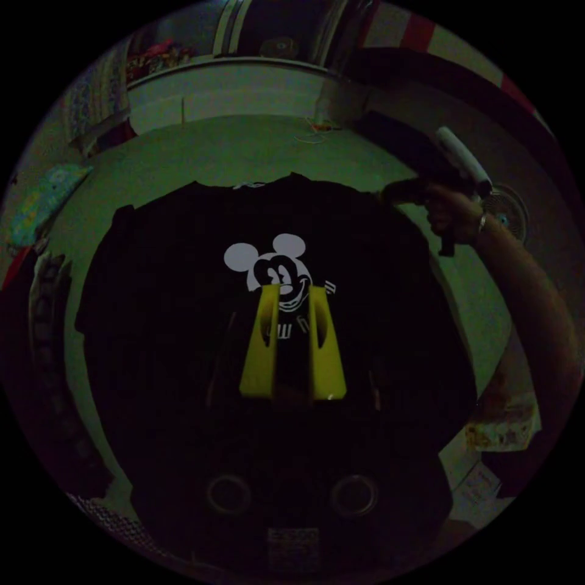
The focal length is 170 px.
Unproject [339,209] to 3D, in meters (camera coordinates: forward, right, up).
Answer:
(0.408, 0.120, 0.236)

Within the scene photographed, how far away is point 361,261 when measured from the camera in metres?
0.363

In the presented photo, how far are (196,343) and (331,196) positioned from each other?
47.3 centimetres

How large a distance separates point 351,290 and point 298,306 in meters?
0.112

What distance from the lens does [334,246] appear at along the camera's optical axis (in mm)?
371

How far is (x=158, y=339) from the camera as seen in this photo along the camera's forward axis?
24.5 cm

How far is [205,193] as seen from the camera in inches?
14.58

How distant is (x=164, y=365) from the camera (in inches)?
8.96

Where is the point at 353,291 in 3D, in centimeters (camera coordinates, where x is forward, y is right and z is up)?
(32.6, 11.8, 1.3)

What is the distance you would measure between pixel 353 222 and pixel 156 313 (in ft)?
1.593

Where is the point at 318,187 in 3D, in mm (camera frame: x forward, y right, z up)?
(416, 67, 307)

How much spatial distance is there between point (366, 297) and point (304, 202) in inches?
11.28

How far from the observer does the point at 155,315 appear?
25.8 centimetres

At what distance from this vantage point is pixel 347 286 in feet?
1.085

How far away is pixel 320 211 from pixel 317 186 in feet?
0.292

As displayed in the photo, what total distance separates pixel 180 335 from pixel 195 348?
39 millimetres

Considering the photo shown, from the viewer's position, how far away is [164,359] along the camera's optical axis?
0.233 m

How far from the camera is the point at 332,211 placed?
408 millimetres
